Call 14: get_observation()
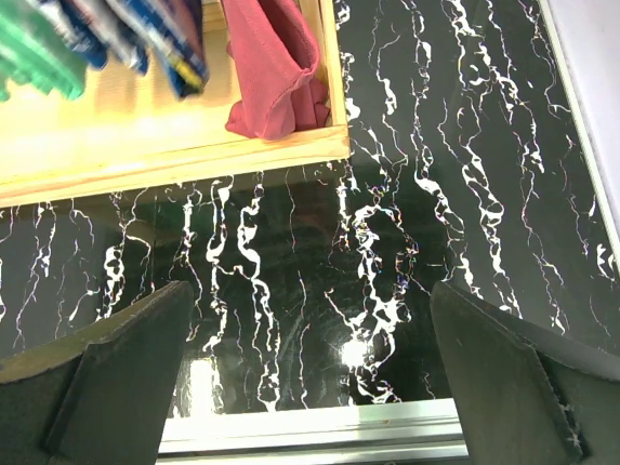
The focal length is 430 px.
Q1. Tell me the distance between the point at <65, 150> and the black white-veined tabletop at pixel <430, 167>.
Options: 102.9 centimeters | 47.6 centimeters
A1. 47.6 centimeters

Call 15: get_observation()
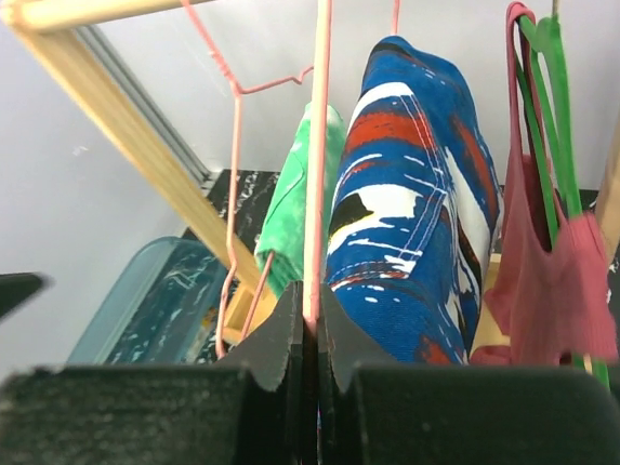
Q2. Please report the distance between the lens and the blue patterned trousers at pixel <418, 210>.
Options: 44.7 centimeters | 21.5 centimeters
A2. 21.5 centimeters

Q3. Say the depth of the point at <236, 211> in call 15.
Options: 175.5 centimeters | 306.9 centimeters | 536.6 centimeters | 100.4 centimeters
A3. 100.4 centimeters

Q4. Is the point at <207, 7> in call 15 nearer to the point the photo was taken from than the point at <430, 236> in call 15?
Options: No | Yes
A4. No

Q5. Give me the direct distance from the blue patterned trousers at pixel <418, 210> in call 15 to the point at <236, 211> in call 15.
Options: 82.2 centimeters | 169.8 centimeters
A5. 82.2 centimeters

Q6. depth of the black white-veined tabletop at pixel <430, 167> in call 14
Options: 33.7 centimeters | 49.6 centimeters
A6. 49.6 centimeters

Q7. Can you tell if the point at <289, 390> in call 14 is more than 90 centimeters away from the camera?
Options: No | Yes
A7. No

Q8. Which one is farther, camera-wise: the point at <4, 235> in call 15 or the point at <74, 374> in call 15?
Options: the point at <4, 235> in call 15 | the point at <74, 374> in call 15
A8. the point at <4, 235> in call 15

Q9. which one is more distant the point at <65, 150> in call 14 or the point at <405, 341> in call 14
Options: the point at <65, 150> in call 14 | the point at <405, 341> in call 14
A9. the point at <65, 150> in call 14

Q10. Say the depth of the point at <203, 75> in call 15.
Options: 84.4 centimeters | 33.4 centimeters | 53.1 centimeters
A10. 84.4 centimeters

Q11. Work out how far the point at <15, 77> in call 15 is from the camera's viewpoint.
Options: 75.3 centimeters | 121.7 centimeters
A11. 75.3 centimeters

